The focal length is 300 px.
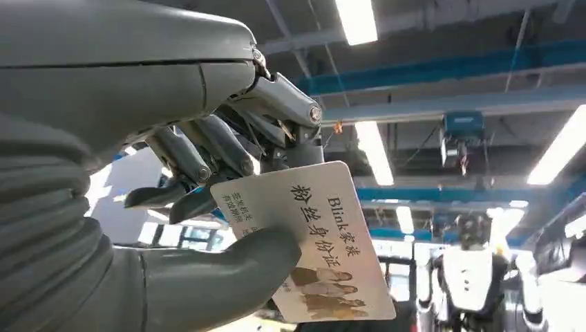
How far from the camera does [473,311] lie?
1.673 metres

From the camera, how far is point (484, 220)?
1969mm

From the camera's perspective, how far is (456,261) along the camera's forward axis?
1.831 metres

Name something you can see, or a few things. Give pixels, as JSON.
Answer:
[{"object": "card", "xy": [311, 236]}]

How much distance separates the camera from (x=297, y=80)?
114.19 inches
